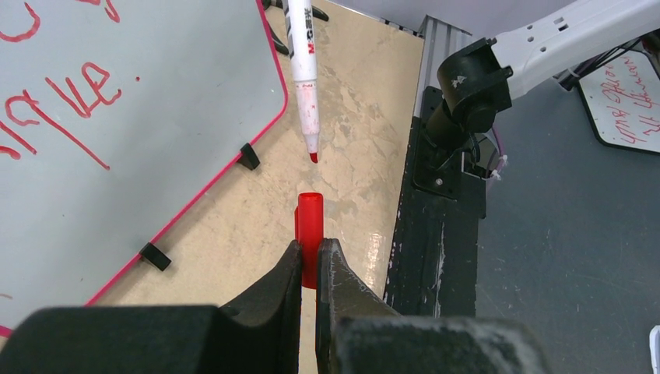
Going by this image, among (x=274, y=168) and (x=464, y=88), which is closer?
(x=464, y=88)

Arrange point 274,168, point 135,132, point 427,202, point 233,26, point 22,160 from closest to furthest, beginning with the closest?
point 22,160 → point 135,132 → point 233,26 → point 274,168 → point 427,202

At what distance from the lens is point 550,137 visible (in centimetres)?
57.7

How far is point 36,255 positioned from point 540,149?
657 mm

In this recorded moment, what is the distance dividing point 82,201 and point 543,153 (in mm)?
625

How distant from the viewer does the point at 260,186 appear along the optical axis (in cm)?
40.9

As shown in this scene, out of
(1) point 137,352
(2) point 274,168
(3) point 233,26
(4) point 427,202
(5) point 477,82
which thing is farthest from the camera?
(4) point 427,202

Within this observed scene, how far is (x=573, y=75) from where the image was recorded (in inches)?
25.34

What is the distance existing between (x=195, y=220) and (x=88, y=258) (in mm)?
108

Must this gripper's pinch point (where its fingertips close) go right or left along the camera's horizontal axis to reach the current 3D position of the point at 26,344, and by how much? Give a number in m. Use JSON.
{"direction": "left", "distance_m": 0.022}

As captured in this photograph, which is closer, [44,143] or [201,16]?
[44,143]

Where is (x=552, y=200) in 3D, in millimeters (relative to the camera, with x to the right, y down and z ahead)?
(334, 17, 509)

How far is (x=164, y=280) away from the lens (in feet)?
1.098

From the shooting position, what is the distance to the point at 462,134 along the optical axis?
449 mm

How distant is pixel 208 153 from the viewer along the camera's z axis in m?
0.355

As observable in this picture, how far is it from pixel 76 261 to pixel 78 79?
5.75 inches

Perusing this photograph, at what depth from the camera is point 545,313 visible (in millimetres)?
416

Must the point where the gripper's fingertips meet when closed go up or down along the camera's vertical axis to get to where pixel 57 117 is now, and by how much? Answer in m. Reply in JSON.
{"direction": "up", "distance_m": 0.075}

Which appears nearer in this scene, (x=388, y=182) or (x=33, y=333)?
(x=33, y=333)

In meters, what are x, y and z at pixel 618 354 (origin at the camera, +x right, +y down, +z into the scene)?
(0.353, 0.205, 0.413)

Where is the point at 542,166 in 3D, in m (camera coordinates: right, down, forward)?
(0.336, -0.038, 0.538)

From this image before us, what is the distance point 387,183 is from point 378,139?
72mm

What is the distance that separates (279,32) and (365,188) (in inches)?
11.92

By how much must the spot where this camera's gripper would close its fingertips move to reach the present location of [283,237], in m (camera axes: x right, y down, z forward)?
(-0.052, 0.030, 0.238)

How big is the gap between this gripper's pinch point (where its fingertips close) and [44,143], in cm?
21.9

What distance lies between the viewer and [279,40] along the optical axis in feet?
1.707

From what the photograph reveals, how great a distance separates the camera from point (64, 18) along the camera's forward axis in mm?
219
